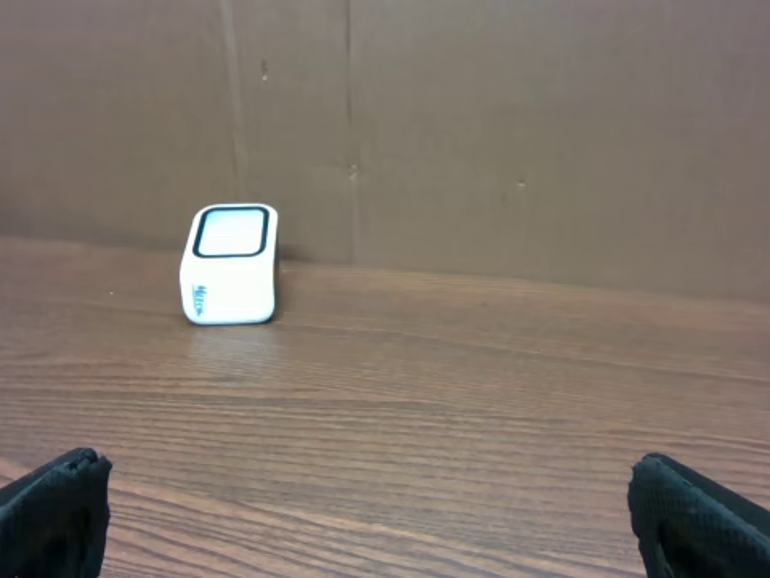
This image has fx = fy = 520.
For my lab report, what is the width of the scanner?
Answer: 9 cm.
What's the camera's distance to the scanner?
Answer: 50 cm.
